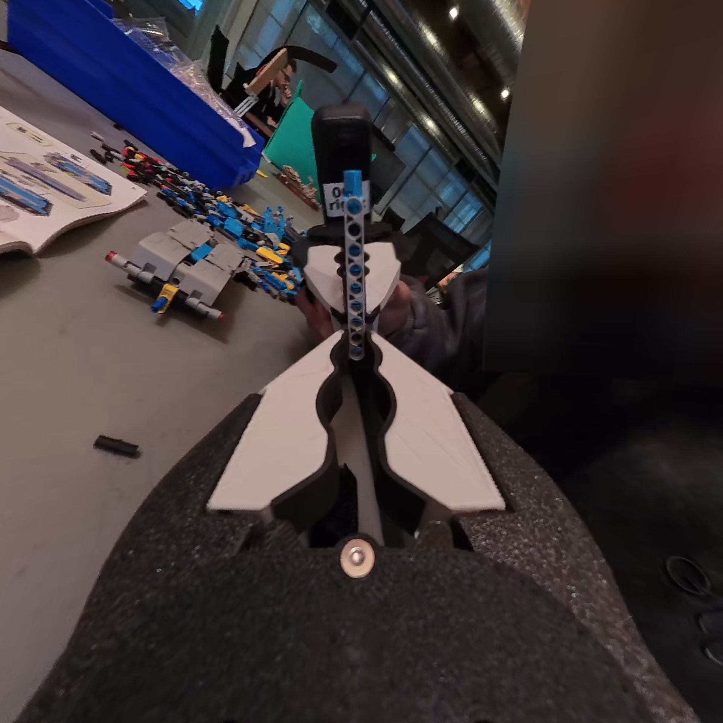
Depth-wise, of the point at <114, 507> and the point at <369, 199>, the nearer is the point at <114, 507>.
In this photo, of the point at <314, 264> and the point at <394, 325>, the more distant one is the point at <394, 325>.
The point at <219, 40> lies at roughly 245 cm from the camera.
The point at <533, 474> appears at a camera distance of 7 cm.
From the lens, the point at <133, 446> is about 14 cm away.
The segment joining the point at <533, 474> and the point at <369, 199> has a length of 26 cm.
